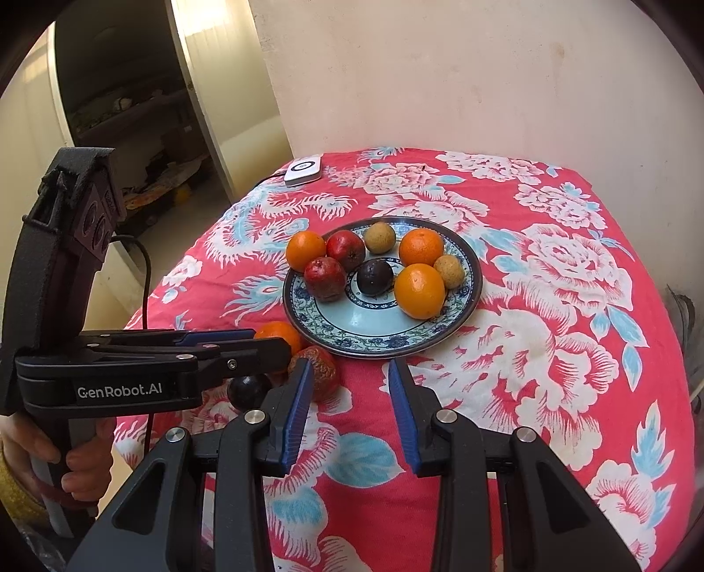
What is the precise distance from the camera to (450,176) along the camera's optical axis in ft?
1.093

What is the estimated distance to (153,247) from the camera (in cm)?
178.5

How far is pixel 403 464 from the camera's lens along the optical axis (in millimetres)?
117

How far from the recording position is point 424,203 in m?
0.291

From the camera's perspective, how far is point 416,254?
0.186m

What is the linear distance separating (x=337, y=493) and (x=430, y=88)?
0.506m

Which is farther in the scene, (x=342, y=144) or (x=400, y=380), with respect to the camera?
(x=342, y=144)

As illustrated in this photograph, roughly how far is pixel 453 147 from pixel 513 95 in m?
0.151

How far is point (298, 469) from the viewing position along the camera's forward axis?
122 mm

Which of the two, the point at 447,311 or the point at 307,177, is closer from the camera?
the point at 447,311

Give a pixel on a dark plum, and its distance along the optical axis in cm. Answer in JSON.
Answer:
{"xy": [248, 389], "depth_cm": 14.2}

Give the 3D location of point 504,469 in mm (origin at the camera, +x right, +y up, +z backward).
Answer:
(47, -54, -61)

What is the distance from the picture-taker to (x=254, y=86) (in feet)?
4.142

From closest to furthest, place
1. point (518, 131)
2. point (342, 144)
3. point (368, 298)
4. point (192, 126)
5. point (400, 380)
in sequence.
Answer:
point (400, 380), point (368, 298), point (518, 131), point (342, 144), point (192, 126)

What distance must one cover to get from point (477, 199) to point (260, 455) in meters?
0.317

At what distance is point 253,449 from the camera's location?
0.211 feet

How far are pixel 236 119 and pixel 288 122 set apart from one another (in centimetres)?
119.2

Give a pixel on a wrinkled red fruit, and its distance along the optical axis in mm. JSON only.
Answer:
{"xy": [320, 369], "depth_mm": 145}

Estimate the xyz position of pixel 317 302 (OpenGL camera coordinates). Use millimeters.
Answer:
(-27, -5, -202)

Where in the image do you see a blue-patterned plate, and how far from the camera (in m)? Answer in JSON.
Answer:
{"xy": [365, 325], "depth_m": 0.181}
